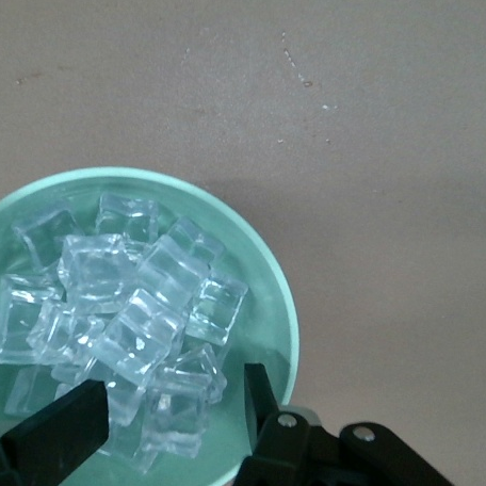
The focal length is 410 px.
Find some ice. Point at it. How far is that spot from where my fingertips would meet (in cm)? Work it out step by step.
Where the fingertips would meet: at (173, 384), depth ≈ 16.4 cm
Ice: at (21, 293), depth ≈ 15.7 cm
Forward = object depth - fingertip depth = 15.7 - 16.4 = -0.7 cm
Right of the fingertips ≈ -5.8 cm
Down from the fingertips ≈ -3.7 cm
Total distance = √(forward² + right² + down²) = √((-0.7)² + (-5.8)² + (-3.7)²) = 6.9 cm
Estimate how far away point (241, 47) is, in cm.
18.7
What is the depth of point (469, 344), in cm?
21.8
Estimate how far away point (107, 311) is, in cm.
15.3
